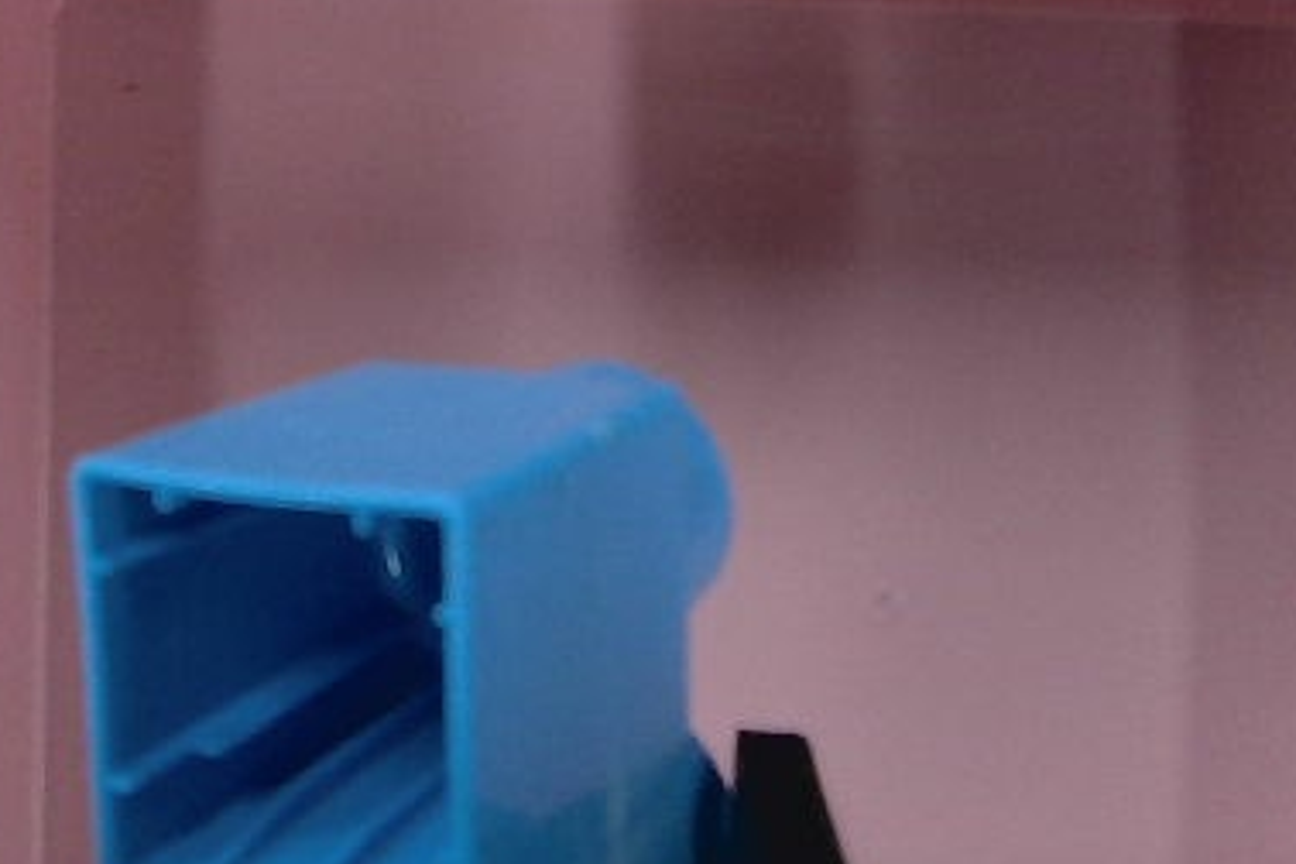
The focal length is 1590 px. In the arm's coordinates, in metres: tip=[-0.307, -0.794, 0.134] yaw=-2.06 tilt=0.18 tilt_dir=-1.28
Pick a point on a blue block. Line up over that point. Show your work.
Blue block: pixel (396, 708)
Spot straight below the gripper: (684, 820)
Gap right in the image ~ -0.028 m
Gap up in the image ~ 0.008 m
Image right, in the arm's axes = (cos(yaw), sin(yaw)) = (cos(-2.06), sin(-2.06)) = (-0.470, -0.883)
Image up, in the arm's axes = (-sin(yaw), cos(yaw)) = (0.883, -0.470)
Move = gap right * image right + gap up * image up = -0.028 * (-0.470, -0.883) + 0.008 * (0.883, -0.470) = (0.020, 0.021) m
Target = tip + move = (-0.307, -0.794) + (0.020, 0.021) = (-0.287, -0.773) m
Length of the move = sqrt(0.020**2 + 0.021**2) = 0.029 m
Lined up before the move (within 0.02 m)? 0.029 >= 0.02, so no
